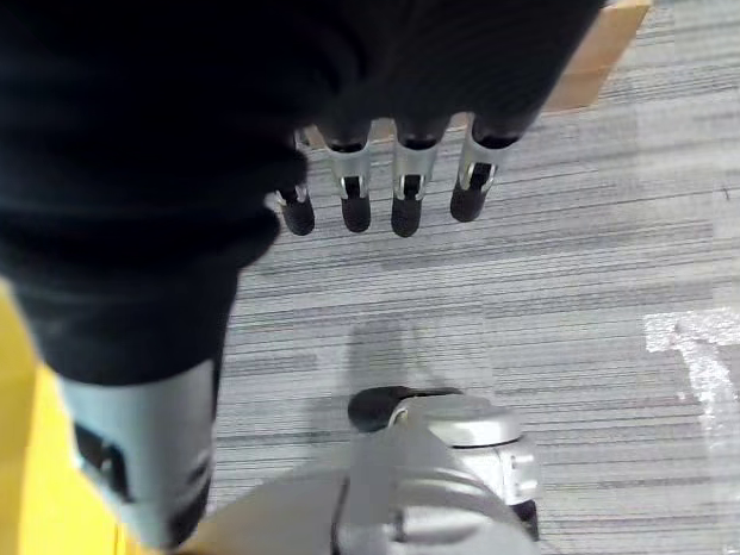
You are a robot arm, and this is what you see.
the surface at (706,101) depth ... 0.636 meters
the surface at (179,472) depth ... 0.059 meters
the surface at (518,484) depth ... 0.283 meters
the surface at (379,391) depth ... 0.588 meters
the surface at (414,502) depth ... 0.115 meters
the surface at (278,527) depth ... 0.104 meters
